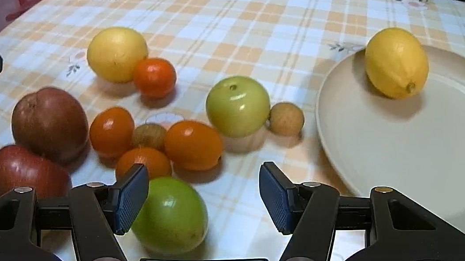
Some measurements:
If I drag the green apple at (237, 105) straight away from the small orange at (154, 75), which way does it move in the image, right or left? Right.
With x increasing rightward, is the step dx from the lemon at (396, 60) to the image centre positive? No.
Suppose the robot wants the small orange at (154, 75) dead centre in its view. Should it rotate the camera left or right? Left.
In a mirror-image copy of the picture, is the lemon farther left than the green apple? Yes.
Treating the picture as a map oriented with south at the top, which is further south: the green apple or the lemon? The lemon.
